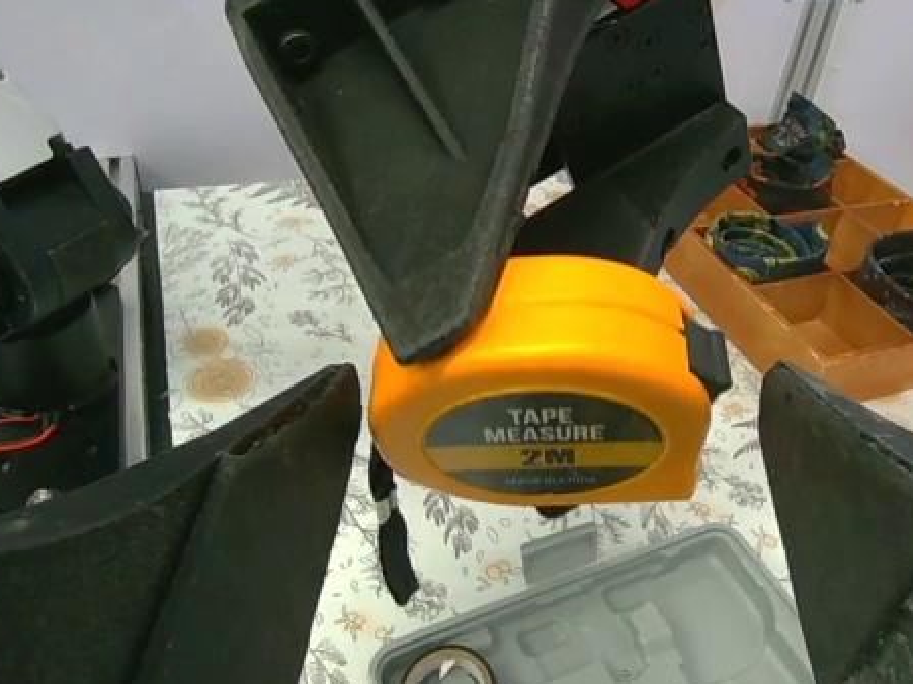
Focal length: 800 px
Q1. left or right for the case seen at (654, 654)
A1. Right.

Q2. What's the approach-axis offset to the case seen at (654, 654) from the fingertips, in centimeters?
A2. 2.1 cm.

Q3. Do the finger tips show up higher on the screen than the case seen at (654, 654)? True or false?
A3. True.

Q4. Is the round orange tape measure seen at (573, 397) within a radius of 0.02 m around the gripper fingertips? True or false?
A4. False.

